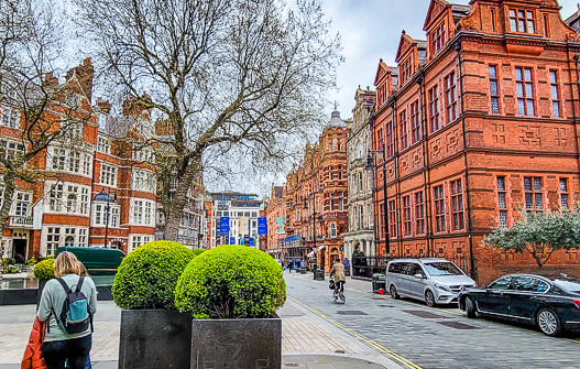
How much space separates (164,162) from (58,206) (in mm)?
25410

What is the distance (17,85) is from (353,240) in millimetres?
30327

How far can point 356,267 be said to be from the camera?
35745 millimetres

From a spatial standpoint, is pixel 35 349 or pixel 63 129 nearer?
pixel 35 349

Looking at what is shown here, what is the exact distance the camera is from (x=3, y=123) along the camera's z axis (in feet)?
119

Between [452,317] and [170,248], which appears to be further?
[452,317]

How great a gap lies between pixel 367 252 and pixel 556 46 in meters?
23.0

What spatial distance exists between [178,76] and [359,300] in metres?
12.3

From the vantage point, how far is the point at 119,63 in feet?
54.8

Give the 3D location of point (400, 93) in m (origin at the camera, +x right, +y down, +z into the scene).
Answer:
(8.24, -6.76, 30.96)

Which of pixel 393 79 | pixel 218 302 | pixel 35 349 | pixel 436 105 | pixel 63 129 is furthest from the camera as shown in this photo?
pixel 393 79

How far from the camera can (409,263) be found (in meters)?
18.8

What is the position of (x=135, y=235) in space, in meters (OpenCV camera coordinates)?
(-15.80, 5.33, 46.15)

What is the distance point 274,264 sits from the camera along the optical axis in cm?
537

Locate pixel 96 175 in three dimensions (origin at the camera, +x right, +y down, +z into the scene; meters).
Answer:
(-18.34, -0.79, 43.11)

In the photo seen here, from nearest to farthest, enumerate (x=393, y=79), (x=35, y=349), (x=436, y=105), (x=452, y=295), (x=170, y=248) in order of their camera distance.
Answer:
1. (x=35, y=349)
2. (x=170, y=248)
3. (x=452, y=295)
4. (x=436, y=105)
5. (x=393, y=79)

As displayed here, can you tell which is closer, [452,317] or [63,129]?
[452,317]

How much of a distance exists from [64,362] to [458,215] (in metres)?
21.9

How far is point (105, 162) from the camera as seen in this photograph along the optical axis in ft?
146

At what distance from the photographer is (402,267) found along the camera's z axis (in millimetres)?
19475

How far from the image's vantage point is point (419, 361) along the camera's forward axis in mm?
7472

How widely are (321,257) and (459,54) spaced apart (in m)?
35.5

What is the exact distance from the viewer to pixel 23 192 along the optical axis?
37.1 m
